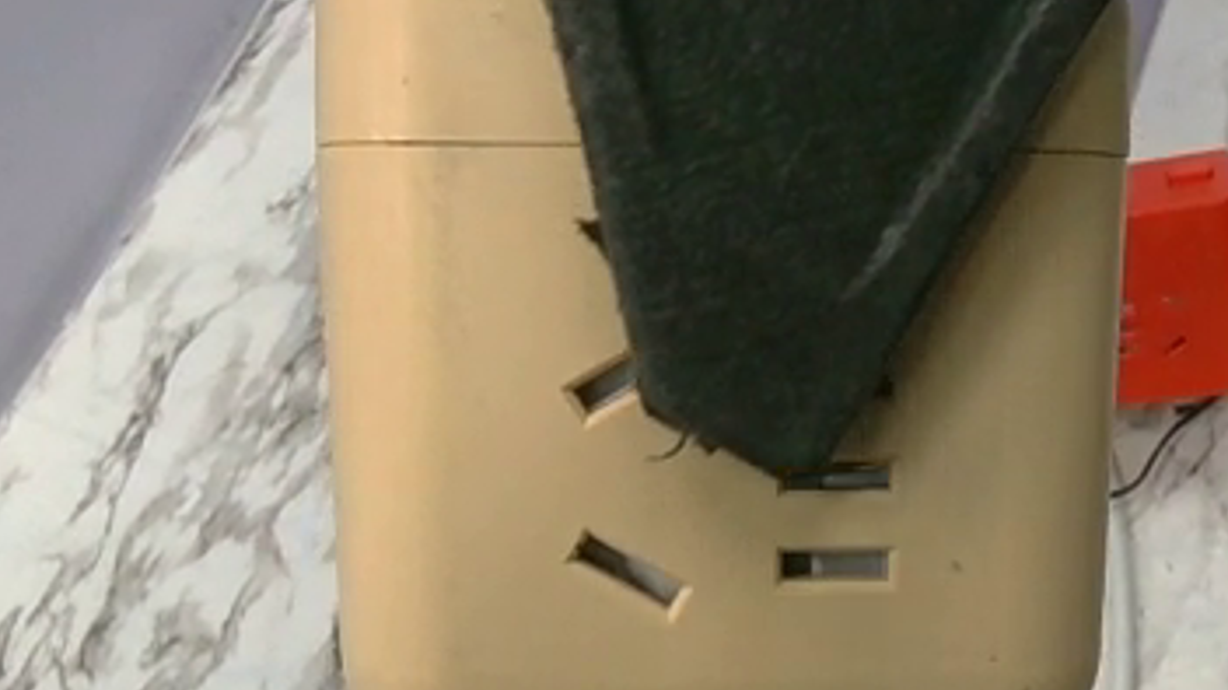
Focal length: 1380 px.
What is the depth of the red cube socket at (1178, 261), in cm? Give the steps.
Real size ≈ 7.1 cm
Edges: (1171, 158), (1188, 399)
Apparent size = √((1188 − 1171)² + (399 − 158)²) = 242 px
Depth = focal length × real size ÷ apparent size = 1380 × 7.1 ÷ 242 = 40.5 cm
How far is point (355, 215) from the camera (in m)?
0.093
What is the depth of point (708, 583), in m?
0.098
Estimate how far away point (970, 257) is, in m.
0.095
